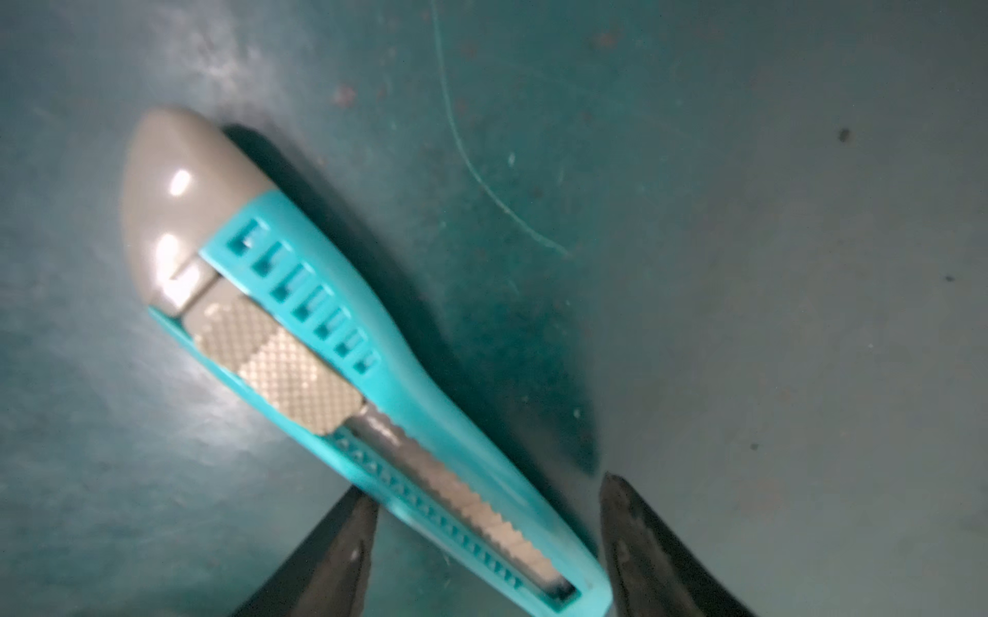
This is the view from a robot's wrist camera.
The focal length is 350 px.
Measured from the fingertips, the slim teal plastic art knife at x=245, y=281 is 77 mm away.
